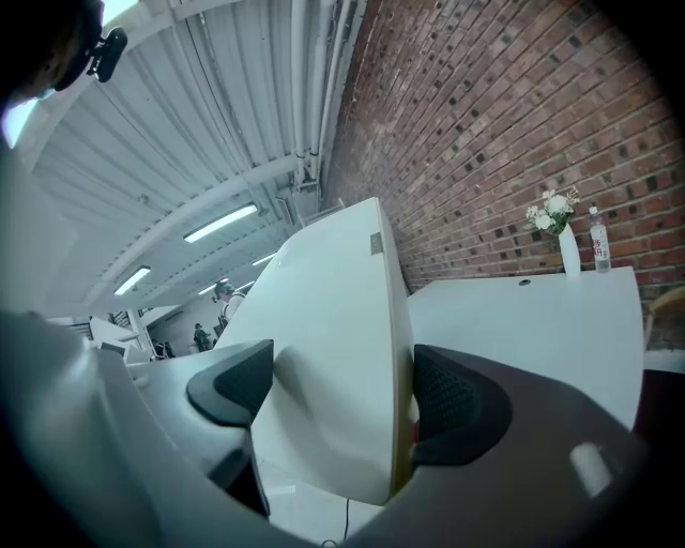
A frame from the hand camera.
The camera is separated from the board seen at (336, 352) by 8 centimetres.
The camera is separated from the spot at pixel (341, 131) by 136 centimetres.
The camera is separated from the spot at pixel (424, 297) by 104 centimetres.
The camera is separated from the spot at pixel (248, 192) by 231 centimetres.
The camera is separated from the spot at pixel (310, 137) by 144 centimetres.
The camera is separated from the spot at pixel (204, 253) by 324 centimetres.
